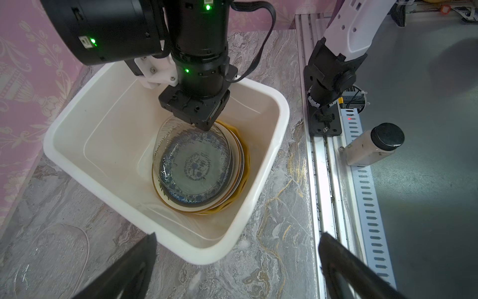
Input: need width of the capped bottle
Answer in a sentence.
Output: The capped bottle measures 2.2 inches across.
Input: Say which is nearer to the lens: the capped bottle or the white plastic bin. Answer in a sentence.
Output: Of the capped bottle and the white plastic bin, nearest the camera position is the white plastic bin.
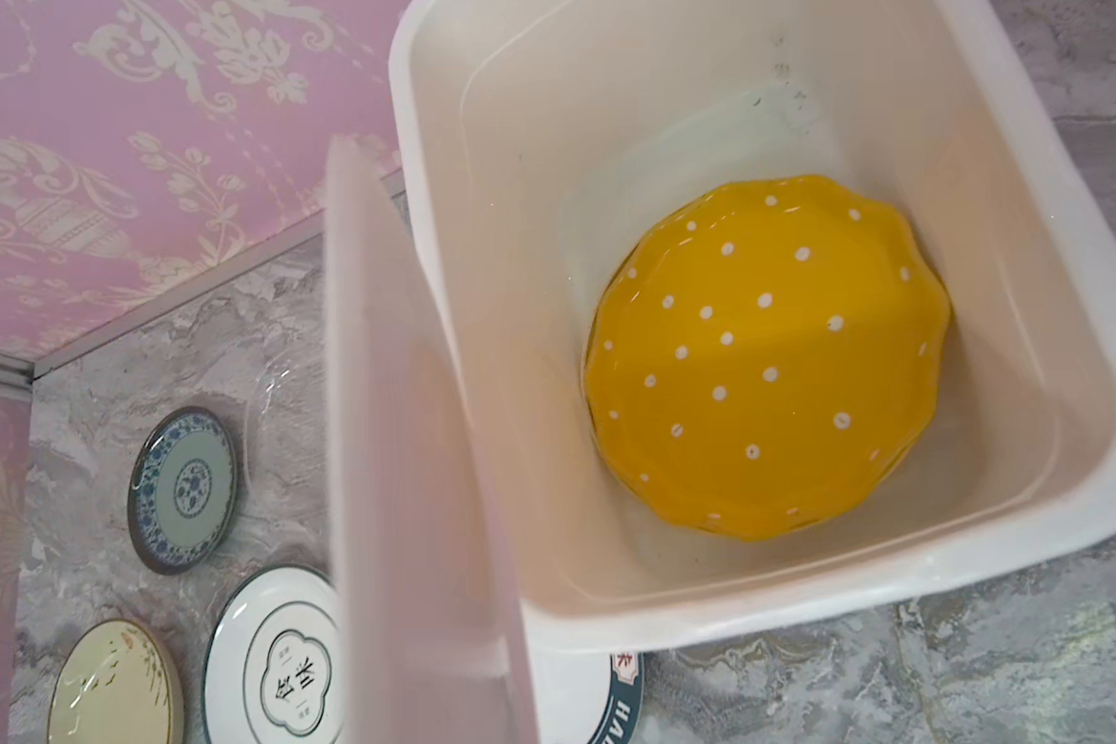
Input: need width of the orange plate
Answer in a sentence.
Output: The orange plate measures 7.6 inches across.
